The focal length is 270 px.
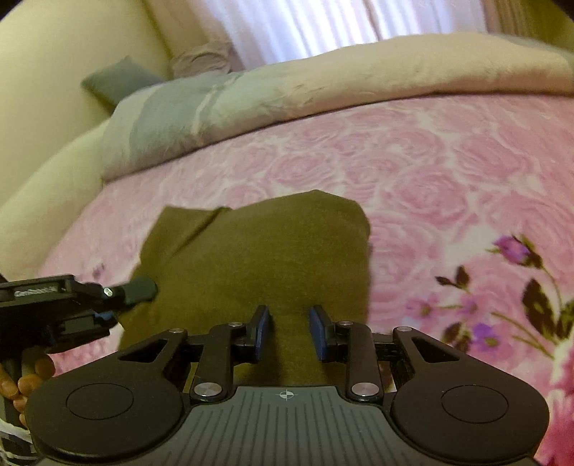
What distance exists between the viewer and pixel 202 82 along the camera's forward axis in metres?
0.87

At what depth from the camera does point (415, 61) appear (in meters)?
0.47

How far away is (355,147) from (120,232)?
51.4 cm

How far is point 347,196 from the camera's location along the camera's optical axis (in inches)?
12.92

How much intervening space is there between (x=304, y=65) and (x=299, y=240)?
789 millimetres

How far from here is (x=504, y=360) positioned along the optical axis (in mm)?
128

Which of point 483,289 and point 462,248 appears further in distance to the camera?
point 462,248

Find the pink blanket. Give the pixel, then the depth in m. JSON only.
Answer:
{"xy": [431, 172], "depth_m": 0.303}

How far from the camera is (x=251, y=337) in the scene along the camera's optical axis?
0.10 meters

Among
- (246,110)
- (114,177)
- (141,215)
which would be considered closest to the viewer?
(141,215)

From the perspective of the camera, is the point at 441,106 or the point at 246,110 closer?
the point at 441,106

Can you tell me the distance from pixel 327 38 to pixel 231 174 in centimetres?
151.0

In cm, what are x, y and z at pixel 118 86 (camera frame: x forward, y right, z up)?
(105.7, -92.9, 89.4)

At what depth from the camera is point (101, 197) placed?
0.83 m

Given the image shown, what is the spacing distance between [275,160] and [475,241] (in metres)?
0.37

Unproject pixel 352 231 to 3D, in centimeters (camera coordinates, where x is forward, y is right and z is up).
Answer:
(18.2, 4.5, 1.2)

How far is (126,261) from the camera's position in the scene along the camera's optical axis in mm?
408

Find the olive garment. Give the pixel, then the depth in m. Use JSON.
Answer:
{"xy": [258, 258], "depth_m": 0.165}

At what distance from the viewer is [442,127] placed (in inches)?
14.88
